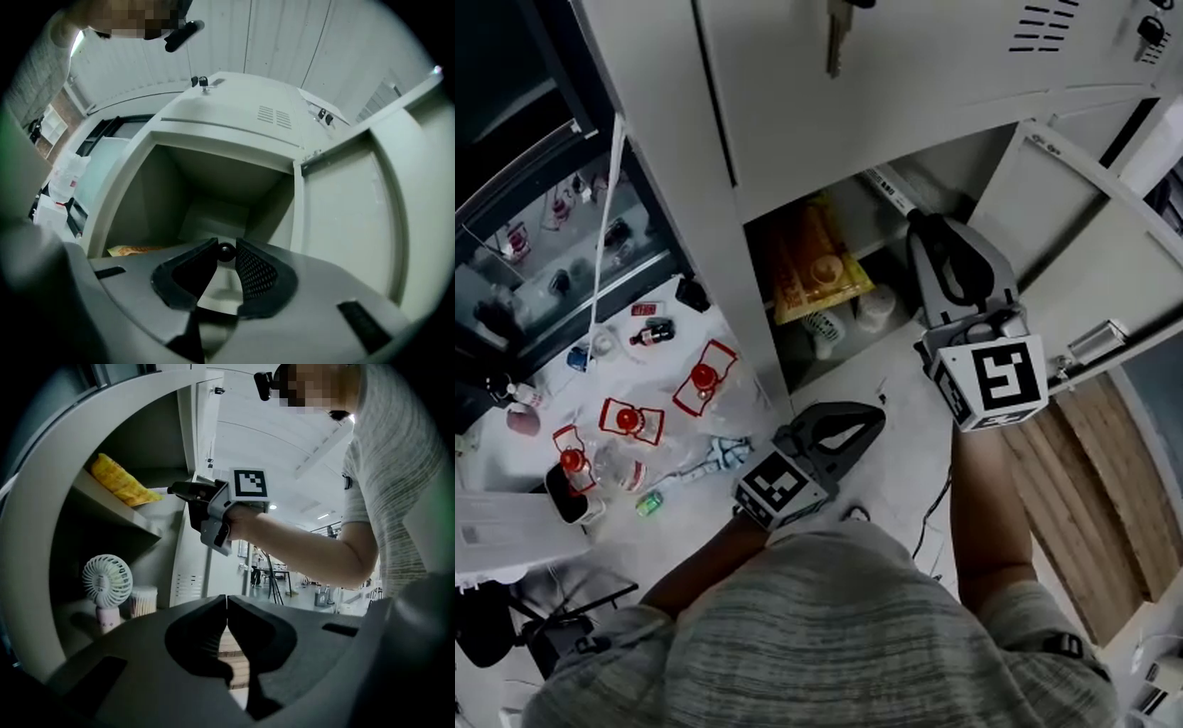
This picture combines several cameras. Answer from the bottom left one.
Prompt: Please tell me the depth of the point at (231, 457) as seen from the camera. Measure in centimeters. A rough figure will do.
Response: 160 centimeters

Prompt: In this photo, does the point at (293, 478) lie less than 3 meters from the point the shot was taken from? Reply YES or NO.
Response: YES

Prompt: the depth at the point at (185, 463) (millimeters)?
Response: 294 millimeters

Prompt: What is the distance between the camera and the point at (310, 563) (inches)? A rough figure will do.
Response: 6 inches

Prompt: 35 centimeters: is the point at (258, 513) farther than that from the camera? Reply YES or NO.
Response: NO

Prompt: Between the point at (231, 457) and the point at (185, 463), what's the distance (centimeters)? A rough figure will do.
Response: 184 centimeters

